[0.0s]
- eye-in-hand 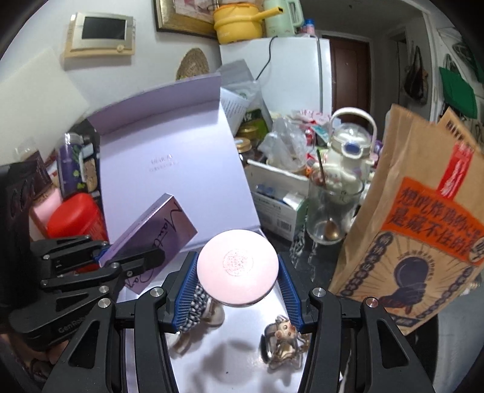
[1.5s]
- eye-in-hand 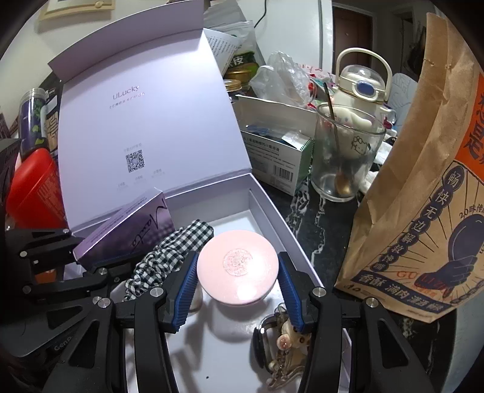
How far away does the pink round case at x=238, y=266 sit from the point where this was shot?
4.1 inches or so.

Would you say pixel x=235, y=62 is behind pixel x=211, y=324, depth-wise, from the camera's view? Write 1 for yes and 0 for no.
1

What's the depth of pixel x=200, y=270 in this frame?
The depth is 4.2 inches.

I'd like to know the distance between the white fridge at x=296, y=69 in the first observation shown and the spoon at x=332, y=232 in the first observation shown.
Around 28.6 inches, point to point.

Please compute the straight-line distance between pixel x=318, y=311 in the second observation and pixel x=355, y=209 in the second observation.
Estimated: 7.6 inches.

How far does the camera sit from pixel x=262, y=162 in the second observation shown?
I'd say 9.2 inches.

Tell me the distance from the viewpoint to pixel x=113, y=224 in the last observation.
I'd estimate 4.5 inches.

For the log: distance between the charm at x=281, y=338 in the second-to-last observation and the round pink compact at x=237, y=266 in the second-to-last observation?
I get 3.8 inches.

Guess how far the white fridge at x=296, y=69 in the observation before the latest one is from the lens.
Roughly 24.4 inches.

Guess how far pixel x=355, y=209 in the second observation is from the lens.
Pixel x=355, y=209 in the second observation sits about 8.4 inches away.

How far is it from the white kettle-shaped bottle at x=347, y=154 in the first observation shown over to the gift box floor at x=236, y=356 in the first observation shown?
~13.6 inches

